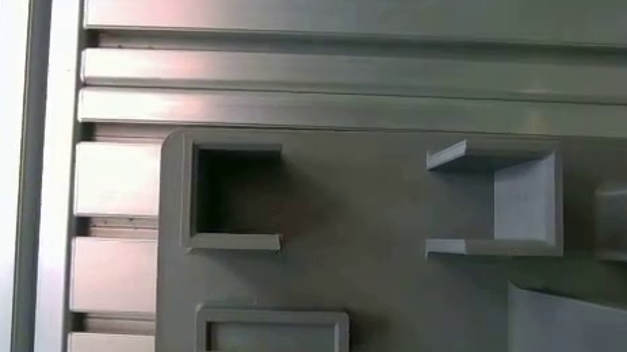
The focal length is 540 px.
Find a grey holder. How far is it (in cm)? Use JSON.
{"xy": [520, 169], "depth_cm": 19.6}
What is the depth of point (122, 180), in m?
0.225
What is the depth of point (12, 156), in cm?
22.6
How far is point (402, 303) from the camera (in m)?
0.215
